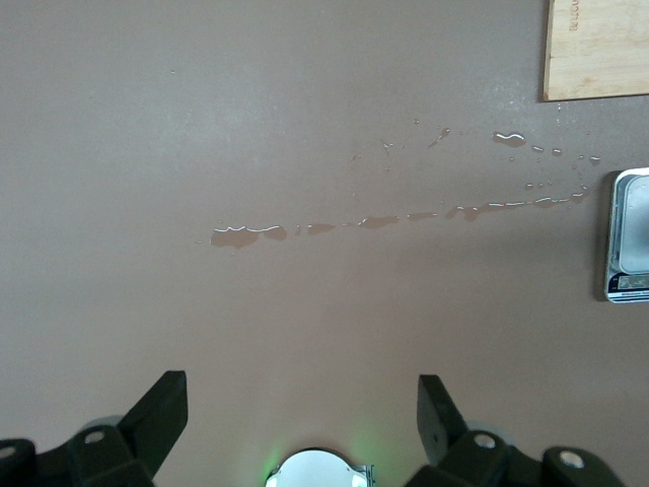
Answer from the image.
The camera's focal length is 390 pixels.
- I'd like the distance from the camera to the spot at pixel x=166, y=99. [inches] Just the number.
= 23
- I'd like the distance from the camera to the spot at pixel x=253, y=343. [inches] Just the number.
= 26
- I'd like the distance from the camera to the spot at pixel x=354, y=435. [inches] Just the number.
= 28
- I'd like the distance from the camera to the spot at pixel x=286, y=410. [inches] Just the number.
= 28
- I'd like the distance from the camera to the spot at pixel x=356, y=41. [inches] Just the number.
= 21
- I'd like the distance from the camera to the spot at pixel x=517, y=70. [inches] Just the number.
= 21
